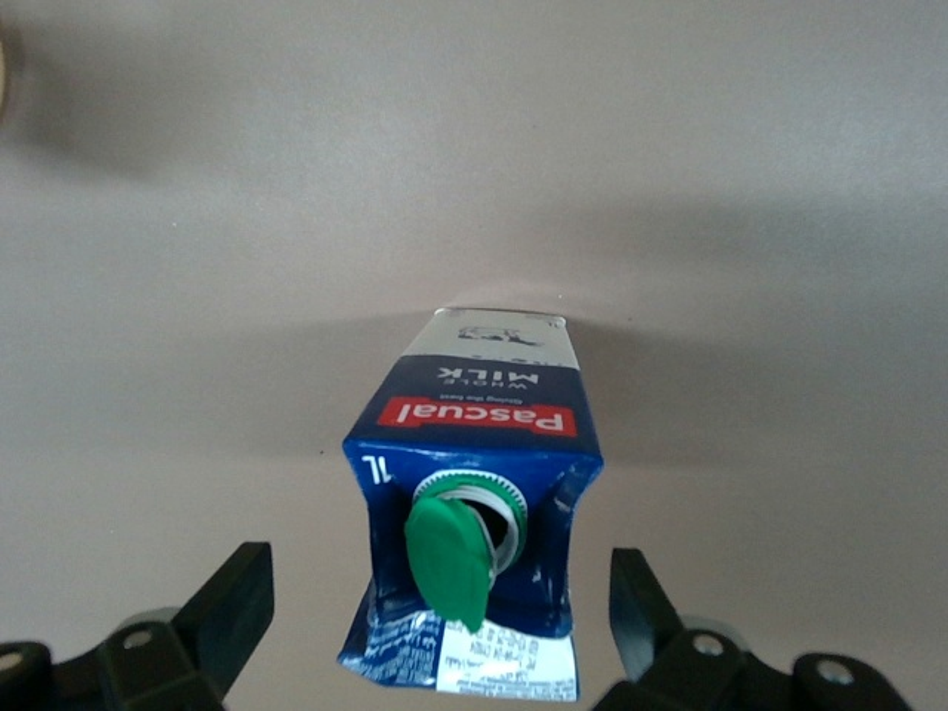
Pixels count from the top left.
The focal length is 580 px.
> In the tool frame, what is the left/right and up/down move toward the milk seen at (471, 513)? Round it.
0.01 m right and 0.03 m up to line up with the milk seen at (471, 513).
